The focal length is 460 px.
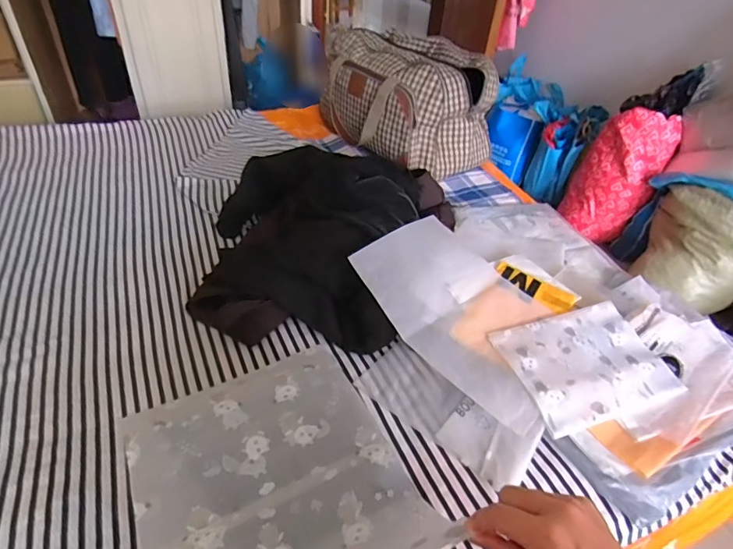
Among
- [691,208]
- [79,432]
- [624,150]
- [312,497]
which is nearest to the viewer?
[312,497]

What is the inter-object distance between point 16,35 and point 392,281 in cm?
181.4

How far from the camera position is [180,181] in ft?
3.951

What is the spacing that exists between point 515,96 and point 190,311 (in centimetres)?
189.3

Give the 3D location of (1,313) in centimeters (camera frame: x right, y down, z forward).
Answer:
(-69.7, 7.4, 87.0)

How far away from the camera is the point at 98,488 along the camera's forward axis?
2.058 feet

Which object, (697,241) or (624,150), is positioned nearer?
(697,241)

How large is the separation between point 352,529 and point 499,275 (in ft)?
1.926

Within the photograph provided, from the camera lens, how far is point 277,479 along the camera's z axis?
0.512 meters

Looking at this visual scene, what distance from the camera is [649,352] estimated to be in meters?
0.818

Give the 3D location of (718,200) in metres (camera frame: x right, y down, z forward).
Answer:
(1.059, -0.222, 1.373)

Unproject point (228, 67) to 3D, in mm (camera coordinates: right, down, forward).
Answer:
(-580, -872, 1923)

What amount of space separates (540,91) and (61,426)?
229.2cm

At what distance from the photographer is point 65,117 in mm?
1932

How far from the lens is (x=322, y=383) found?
612 mm

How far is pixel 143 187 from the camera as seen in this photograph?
1187 mm

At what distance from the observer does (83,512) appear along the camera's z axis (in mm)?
600

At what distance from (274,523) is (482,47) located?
7.401 ft

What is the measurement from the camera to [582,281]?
0.959 meters

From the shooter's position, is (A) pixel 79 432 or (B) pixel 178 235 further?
(B) pixel 178 235

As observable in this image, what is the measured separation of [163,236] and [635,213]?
1616mm

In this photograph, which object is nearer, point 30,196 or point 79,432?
point 79,432

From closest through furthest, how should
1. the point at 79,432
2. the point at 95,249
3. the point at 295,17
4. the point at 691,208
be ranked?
the point at 79,432, the point at 95,249, the point at 691,208, the point at 295,17
